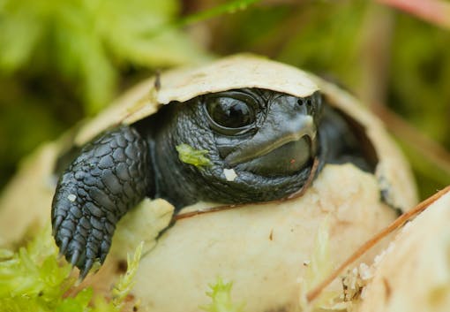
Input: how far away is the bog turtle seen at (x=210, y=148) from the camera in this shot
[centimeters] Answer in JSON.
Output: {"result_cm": 6.9}
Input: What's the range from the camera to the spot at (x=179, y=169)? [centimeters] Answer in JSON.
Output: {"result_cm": 7.2}
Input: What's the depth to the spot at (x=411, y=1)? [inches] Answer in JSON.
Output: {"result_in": 3.3}
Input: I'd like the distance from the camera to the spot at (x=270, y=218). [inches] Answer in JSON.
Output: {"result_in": 2.7}
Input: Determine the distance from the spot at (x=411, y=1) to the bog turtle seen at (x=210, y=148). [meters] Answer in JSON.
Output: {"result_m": 0.028}
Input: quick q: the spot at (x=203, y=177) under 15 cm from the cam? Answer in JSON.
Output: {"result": true}
